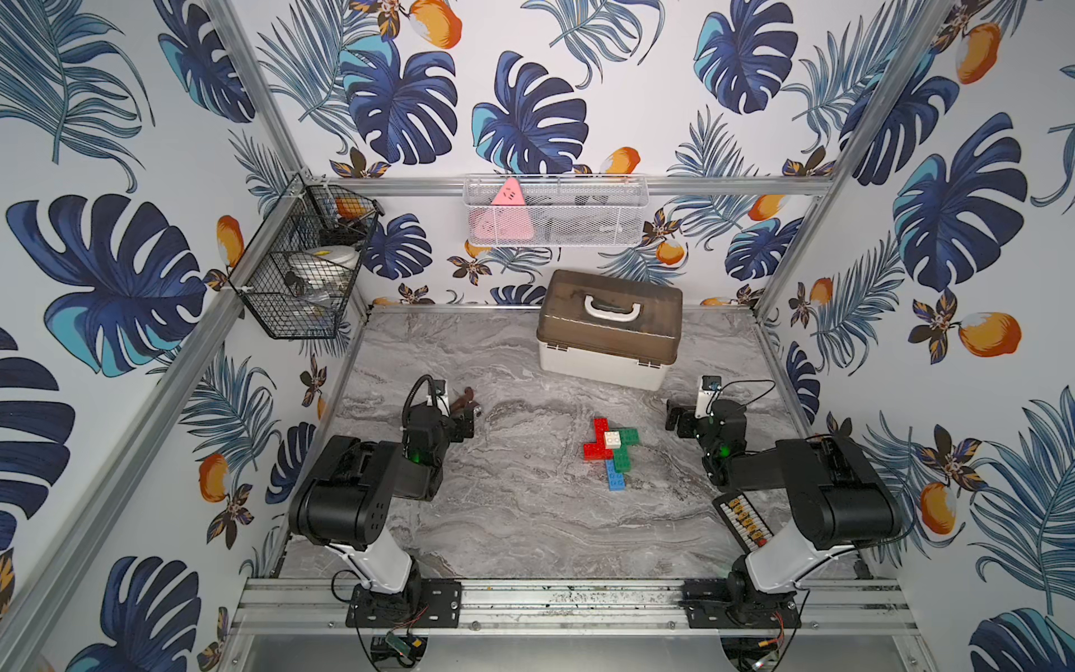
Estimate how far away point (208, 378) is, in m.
0.690
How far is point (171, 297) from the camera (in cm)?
61.8
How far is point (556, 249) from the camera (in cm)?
112.6
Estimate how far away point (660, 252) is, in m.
1.127
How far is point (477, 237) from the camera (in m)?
0.924
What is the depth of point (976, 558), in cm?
63.5
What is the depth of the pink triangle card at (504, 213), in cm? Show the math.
Opposite edges: (504, 185), (504, 241)
Real size ~ 11.8 cm
Size in the image = 241 - 185 = 56 px
Focal length ~ 420 px
Distance from the camera = focal length * real size / size in the image = 420 * 11.8 / 56 = 88.5 cm
